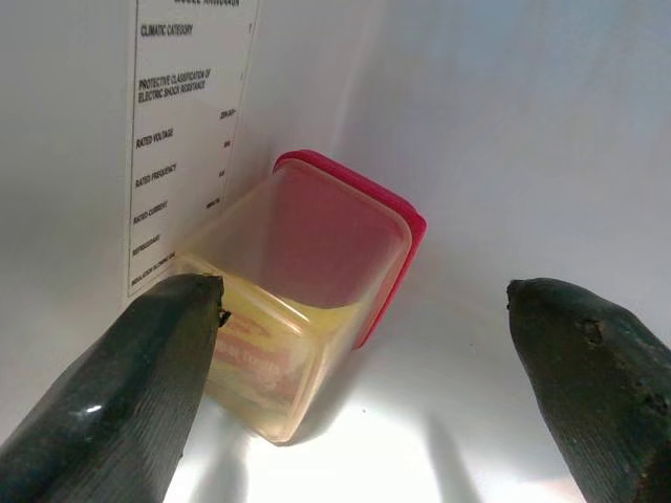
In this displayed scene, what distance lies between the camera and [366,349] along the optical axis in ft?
0.684

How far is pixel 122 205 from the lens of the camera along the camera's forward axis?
9.5cm

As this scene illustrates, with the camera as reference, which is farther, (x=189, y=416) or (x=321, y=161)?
(x=321, y=161)

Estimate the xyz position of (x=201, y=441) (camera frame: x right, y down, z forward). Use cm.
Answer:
(-4.9, 7.1, 15.6)

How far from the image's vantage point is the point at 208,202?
13.2cm

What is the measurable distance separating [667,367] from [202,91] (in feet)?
0.347

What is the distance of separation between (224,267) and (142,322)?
0.062 metres

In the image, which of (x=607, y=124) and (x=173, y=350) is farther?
(x=607, y=124)

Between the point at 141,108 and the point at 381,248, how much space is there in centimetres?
9.7

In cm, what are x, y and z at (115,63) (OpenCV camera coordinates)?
(-4.0, -3.4, 7.6)

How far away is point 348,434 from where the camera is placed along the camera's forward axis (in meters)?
0.175

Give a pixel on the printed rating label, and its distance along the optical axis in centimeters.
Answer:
(177, 127), 10.0 centimeters

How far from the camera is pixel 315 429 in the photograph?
0.564 ft

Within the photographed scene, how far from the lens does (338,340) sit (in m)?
0.135

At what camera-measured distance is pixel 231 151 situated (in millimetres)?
130

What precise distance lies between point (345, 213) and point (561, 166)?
0.366ft

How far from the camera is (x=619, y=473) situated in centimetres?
6.3

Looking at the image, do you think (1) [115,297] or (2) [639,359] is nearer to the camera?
(2) [639,359]

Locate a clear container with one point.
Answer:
(303,292)

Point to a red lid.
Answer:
(417, 224)
